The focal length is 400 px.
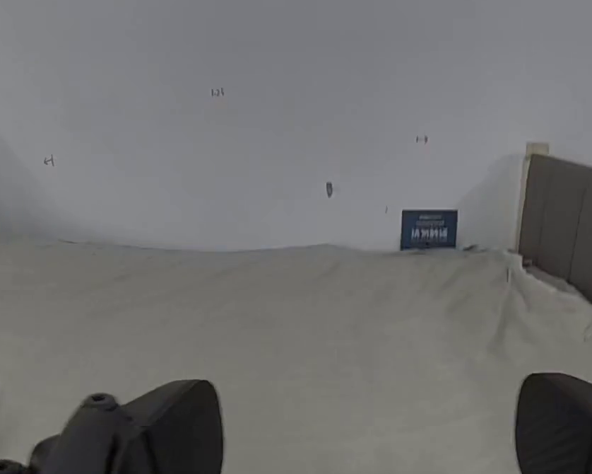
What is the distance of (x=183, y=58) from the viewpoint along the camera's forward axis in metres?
1.11

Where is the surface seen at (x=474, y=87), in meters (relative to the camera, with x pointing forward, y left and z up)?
(1.051, -0.521, 0.445)

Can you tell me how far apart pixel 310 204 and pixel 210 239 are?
337 millimetres

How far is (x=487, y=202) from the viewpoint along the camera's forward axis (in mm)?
1149

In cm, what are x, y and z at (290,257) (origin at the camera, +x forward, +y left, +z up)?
(111.9, 1.6, -5.8)

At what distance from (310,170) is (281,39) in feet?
1.30

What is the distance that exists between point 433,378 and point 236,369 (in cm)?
31.3

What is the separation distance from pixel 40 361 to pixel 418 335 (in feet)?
2.24

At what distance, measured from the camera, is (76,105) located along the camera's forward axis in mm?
1189

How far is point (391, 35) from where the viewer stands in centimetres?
103.6

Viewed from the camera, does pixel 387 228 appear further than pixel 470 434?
Yes

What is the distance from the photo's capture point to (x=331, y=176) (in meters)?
1.18

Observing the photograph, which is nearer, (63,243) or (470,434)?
(470,434)

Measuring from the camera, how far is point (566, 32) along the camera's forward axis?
0.95 m

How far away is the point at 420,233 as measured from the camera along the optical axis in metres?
1.20

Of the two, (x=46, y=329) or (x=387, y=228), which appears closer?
(x=46, y=329)

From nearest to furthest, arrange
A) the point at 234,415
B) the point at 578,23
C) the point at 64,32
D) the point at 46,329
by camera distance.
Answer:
the point at 234,415, the point at 46,329, the point at 578,23, the point at 64,32

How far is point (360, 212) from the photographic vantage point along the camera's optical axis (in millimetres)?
1198

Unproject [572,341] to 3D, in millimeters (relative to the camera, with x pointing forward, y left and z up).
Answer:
(592, -487, -203)

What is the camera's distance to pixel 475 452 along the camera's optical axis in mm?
426

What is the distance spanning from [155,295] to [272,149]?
0.54 m

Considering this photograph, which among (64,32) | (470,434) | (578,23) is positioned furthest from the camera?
(64,32)

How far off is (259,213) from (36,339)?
2.408 feet
